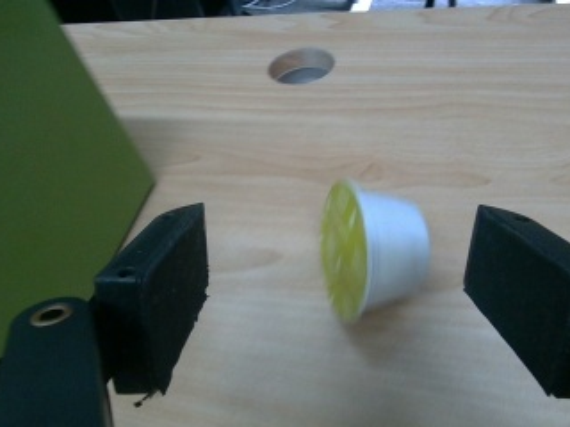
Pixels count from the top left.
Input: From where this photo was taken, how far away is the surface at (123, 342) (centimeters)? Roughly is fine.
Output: 7 centimeters
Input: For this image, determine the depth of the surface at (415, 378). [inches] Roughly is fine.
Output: 5 inches
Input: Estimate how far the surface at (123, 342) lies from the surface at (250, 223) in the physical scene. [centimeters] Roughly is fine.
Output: 13 centimeters
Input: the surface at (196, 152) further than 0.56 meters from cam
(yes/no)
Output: no
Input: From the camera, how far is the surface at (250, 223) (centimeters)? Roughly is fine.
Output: 20 centimeters
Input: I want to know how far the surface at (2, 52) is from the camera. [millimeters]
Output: 138 millimeters
